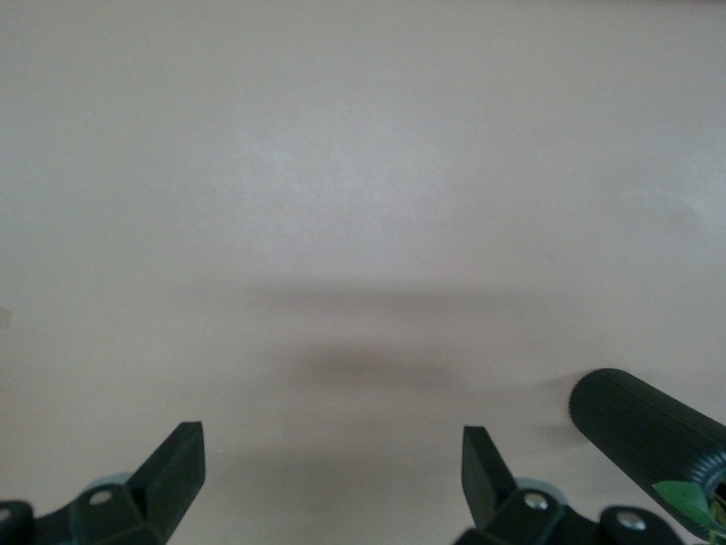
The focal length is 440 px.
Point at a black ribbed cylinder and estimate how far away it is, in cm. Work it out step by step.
Position in the image: (659, 439)
Opposite edges: (628, 476), (689, 408)
Size in pixels = √((689 − 628)² + (476 − 408)²) = 91 px
Physical size ≈ 9.0 cm
Distance = focal length × physical size / size in pixels = 440 × 9.0 / 91 = 43.5 cm
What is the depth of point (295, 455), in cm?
54.2
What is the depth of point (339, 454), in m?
0.55
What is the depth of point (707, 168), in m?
0.52
